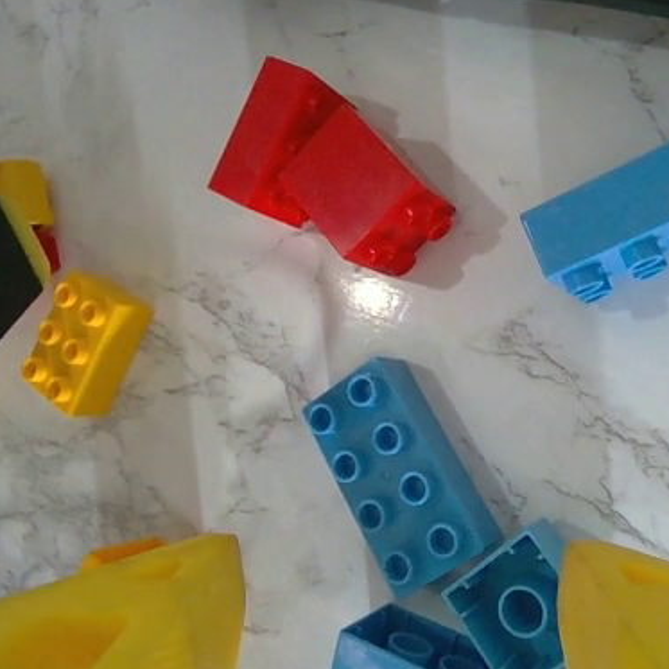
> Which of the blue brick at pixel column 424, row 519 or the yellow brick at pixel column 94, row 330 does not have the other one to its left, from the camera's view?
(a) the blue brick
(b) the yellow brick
b
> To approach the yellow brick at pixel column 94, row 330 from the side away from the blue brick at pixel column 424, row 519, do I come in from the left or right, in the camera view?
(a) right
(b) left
b
